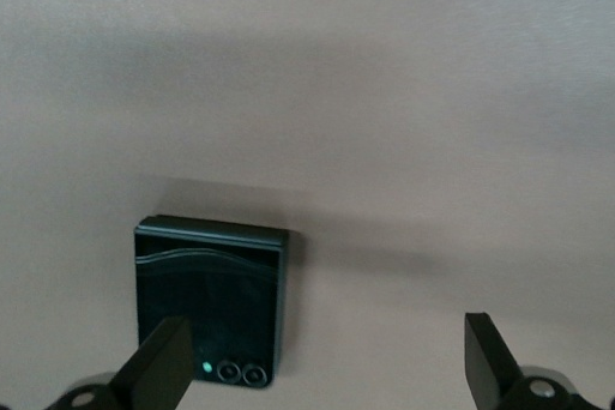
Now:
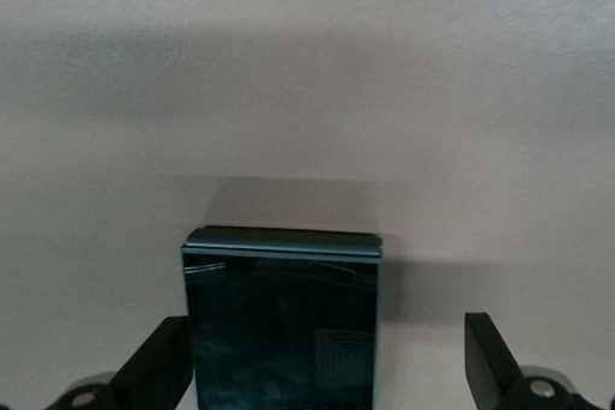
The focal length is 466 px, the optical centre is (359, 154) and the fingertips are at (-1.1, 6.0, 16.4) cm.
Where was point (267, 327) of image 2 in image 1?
[196, 295]
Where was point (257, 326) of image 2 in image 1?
[188, 293]
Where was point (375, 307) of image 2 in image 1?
[277, 284]
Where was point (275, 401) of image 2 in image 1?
[199, 353]
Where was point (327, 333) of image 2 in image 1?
[240, 303]
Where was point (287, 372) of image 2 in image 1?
[209, 331]
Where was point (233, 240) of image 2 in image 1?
[173, 226]
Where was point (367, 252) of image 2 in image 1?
[270, 241]
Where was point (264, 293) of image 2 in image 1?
[194, 268]
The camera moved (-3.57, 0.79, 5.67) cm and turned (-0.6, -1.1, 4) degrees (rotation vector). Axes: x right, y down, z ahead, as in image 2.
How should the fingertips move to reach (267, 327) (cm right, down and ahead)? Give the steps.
In image 1: (196, 295)
Lens distortion: small
Corrected for the turn = (196, 295) rotated by (0.6, 1.1, -4) degrees = (216, 299)
Shift in x = 216 - 267 = -51 px
Pixels from centre = 216 - 359 = -143 px
Depth = (focal length * move right - pixels from centre * move ahead) / shift = (466 * (-3.57) - (-143) * 5.67) / (-51) = (-1663.62 - (-810.81)) / (-51) = -852.81 / (-51) = 16.7 cm
Right of the camera = (x - centre x) * depth / focal length = (267 - 359) * 16.7 / 466 = -3.3 cm
Down from the camera = (y - centre y) * depth / focal length = (327 - 154) * 16.7 / 466 = 6.2 cm
From the fingertips = (right, down, depth) - fingertips = (-3.3, 6.2, 16.7) - (-1.1, 6.0, 16.4) = (-2.2, 0.2, 0.3) cm
Would the fingertips close on that exact spot? maybe
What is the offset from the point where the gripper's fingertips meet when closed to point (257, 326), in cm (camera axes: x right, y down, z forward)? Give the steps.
In image 1: (188, 293)
Lens distortion: small
Corrected for the turn = (188, 293) rotated by (0.6, 1.1, -4) degrees = (208, 298)
Shift in x = 208 - 257 = -49 px
Pixels from centre = 208 - 359 = -151 px
Depth = (focal length * move right - pixels from centre * move ahead) / shift = (466 * (-3.57) - (-151) * 5.67) / (-49) = (-1663.62 - (-856.17)) / (-49) = -807.45 / (-49) = 16.5 cm
Right of the camera = (x - centre x) * depth / focal length = (257 - 359) * 16.5 / 466 = -3.6 cm
Down from the camera = (y - centre y) * depth / focal length = (326 - 154) * 16.5 / 466 = 6.1 cm
From the fingertips = (right, down, depth) - fingertips = (-3.6, 6.1, 16.5) - (-1.1, 6.0, 16.4) = (-2.5, 0.1, 0.1) cm
Would the fingertips close on that exact spot? maybe
